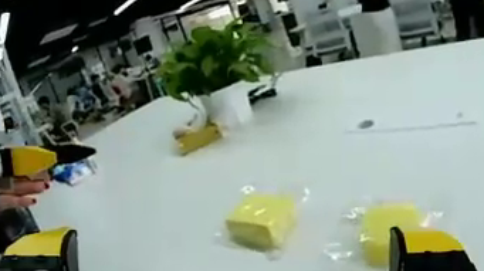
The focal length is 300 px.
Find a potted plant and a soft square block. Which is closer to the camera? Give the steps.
Potted plant: at (205, 71), depth ≈ 78.7 cm
Soft square block: at (261, 223), depth ≈ 38.0 cm
Comparison: 38.0 < 78.7
Closer: soft square block
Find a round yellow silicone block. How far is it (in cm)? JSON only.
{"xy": [388, 216], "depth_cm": 29.6}
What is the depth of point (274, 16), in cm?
547.2
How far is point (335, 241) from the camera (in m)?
0.342
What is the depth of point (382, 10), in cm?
236.0
